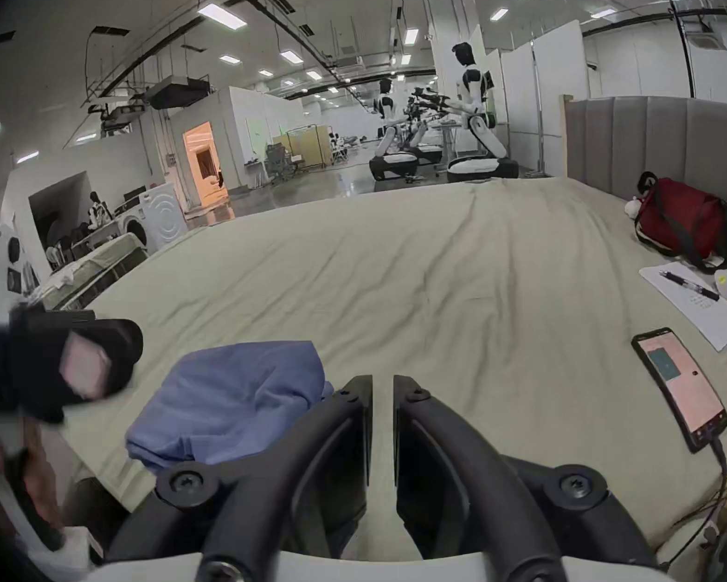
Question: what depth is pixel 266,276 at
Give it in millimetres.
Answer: 529 mm.

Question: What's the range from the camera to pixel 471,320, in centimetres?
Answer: 30.9 cm.

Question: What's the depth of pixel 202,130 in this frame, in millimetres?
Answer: 5608 mm.

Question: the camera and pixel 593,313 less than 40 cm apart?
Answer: Yes.

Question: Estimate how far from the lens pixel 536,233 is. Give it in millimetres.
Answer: 463 mm.

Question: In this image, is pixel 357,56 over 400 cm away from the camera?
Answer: Yes.

